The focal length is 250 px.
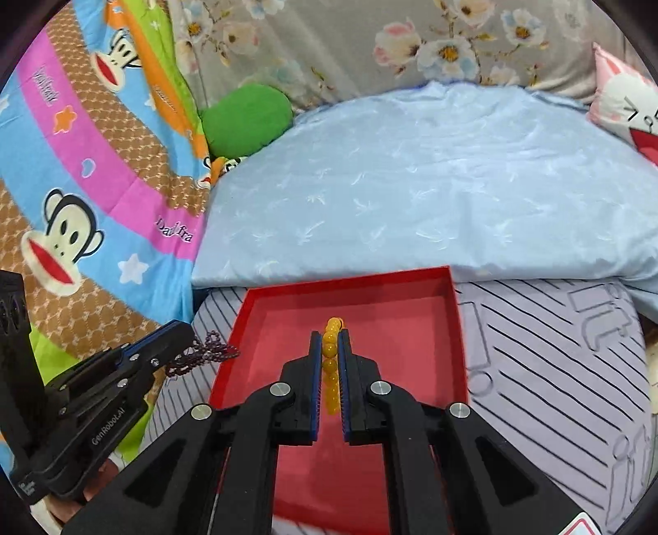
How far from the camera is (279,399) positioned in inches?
2.68

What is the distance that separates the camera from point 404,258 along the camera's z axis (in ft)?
0.917

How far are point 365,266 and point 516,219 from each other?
0.204 metres

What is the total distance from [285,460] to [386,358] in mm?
149

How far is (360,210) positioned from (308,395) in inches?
12.59

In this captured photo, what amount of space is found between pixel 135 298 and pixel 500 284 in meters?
0.566

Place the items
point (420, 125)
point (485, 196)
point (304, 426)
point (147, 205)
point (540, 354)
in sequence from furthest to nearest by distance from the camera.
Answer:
point (420, 125)
point (147, 205)
point (485, 196)
point (540, 354)
point (304, 426)

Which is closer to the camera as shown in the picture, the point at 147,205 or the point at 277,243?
the point at 277,243

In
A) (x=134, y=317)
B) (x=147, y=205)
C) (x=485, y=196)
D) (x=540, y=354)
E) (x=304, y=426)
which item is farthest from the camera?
(x=147, y=205)

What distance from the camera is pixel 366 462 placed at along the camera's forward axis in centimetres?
18.1

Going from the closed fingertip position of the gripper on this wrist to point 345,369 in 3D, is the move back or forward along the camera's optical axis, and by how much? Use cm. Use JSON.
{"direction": "back", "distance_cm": 4.3}

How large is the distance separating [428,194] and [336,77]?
0.718 meters

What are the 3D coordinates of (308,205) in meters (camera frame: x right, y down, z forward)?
(-0.037, -0.119, 0.412)

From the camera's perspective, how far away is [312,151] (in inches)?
22.76

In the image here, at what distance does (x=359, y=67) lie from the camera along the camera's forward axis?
662mm

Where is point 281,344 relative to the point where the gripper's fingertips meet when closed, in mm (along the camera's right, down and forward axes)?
(-61, 45, 171)

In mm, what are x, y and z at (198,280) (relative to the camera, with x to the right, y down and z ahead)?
(-229, 5, 402)

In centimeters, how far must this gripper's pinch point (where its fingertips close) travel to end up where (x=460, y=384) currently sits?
12.6

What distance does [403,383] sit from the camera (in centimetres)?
22.1

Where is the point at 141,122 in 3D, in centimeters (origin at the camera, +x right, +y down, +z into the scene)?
(-47.7, -39.1, 41.8)

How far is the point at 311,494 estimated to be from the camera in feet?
0.564

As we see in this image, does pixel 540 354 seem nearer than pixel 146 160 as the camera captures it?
Yes

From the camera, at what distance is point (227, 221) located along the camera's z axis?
0.479m

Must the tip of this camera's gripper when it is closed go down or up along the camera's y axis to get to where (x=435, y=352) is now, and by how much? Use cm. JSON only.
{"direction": "down", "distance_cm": 3.8}

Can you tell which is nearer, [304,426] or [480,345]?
[304,426]

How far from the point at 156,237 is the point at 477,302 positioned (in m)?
0.572

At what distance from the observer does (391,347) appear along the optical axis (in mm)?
250
